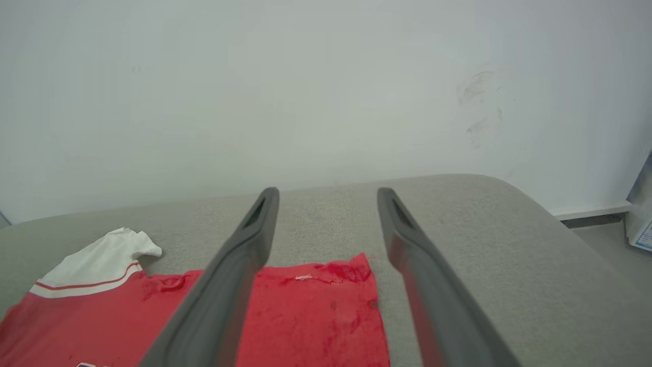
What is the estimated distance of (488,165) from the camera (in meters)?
0.637

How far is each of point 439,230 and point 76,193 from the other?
943 millimetres

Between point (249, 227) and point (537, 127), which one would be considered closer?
point (249, 227)

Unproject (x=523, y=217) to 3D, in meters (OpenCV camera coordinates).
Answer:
(0.280, 0.051, 0.342)

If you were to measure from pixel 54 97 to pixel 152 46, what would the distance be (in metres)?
0.297

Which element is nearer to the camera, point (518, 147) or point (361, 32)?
point (361, 32)

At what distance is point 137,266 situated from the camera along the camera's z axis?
32.6 cm

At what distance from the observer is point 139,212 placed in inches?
19.11

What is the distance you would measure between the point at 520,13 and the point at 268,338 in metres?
0.696

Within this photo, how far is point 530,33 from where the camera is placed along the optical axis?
49.0 centimetres

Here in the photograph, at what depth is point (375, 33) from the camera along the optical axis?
0.498 meters

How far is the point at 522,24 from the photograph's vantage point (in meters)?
0.483

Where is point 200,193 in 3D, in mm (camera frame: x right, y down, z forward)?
(-338, 34, 683)

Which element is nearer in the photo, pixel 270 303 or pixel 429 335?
pixel 429 335

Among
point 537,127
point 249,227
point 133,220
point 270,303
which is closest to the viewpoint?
point 249,227

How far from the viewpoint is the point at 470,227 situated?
13.01 inches

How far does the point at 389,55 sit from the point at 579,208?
724 mm

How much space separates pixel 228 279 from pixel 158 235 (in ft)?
1.334

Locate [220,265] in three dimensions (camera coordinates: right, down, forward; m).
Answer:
(-0.030, 0.024, 0.071)

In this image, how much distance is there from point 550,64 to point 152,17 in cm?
83.9

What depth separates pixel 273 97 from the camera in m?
0.561

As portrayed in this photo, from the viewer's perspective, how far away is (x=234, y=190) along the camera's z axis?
67.8cm

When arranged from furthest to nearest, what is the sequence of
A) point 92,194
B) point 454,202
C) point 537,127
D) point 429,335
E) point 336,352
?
point 92,194 > point 537,127 > point 454,202 > point 336,352 > point 429,335
